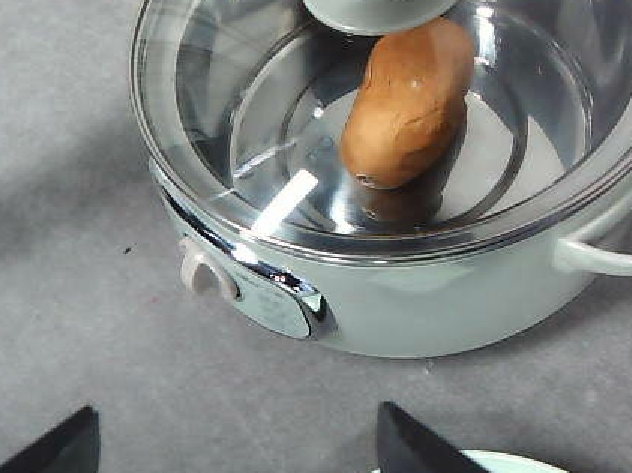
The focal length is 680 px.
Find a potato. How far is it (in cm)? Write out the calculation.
Location: (407, 116)
Edge pixels: (361, 86), (463, 122)
Apparent size = √((463 - 361)² + (122 - 86)²) = 108 px
True size ≈ 5.6 cm
Distance from the camera = focal length · true size / apparent size = 680 · 5.6 / 108 = 35.3 cm
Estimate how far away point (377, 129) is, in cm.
32.6
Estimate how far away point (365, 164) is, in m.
0.34
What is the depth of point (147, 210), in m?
0.46
